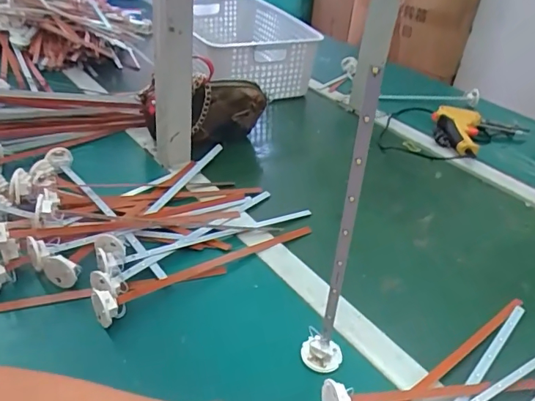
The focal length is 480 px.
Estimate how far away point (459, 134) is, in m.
0.867
